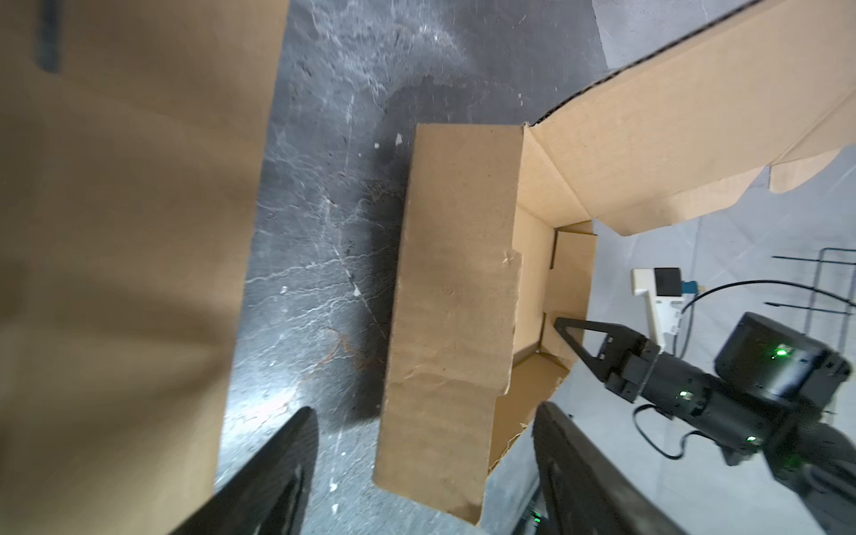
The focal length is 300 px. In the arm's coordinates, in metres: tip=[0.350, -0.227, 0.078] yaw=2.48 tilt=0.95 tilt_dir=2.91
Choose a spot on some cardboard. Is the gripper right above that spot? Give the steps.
Cardboard: at (132, 132)
Where the gripper would land: (310, 365)
Error right in the picture ≈ -0.052 m
Error up in the picture ≈ 0.083 m
Picture right, in the arm's axes = (cos(yaw), sin(yaw)) = (cos(2.48), sin(2.48)) = (-0.789, 0.614)
Picture up, in the arm's axes = (-sin(yaw), cos(yaw)) = (-0.614, -0.789)
Move = error right × picture right + error up × picture up = -0.052 × (-0.789, 0.614) + 0.083 × (-0.614, -0.789) = (-0.010, -0.097) m
Target = tip + move = (0.350, -0.227) + (-0.010, -0.097) = (0.340, -0.324) m
Length of the move = √((-0.010)² + (-0.097)²) = 0.098 m
Lined up (within 0.02 m)? 0.098 ≥ 0.02, so no
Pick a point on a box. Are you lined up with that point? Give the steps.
Box: at (682, 130)
Where the gripper would land: (310, 365)
Error right in the picture ≈ 0.160 m
Error up in the picture ≈ 0.107 m
Picture right, in the arm's axes = (cos(yaw), sin(yaw)) = (cos(2.48), sin(2.48)) = (-0.789, 0.614)
Picture up, in the arm's axes = (-sin(yaw), cos(yaw)) = (-0.614, -0.789)
Move = error right × picture right + error up × picture up = 0.160 × (-0.789, 0.614) + 0.107 × (-0.614, -0.789) = (-0.192, 0.014) m
Target = tip + move = (0.350, -0.227) + (-0.192, 0.014) = (0.158, -0.213) m
Length of the move = √((-0.192)² + 0.014²) = 0.193 m
Lined up (within 0.02 m)? 0.193 ≥ 0.02, so no
